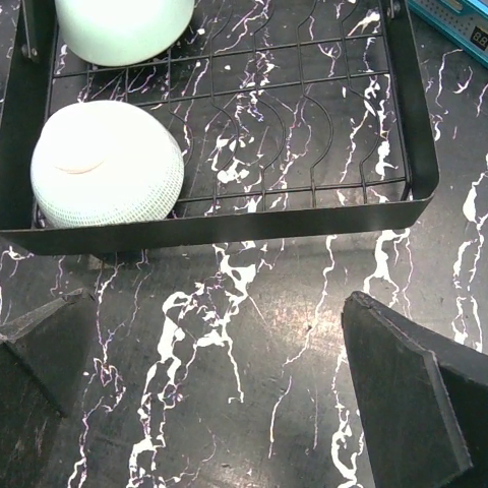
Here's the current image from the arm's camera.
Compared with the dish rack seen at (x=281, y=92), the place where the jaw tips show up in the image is lower.
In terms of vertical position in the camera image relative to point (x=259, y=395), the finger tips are further up.
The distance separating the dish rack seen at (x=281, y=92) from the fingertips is 10.5 inches.
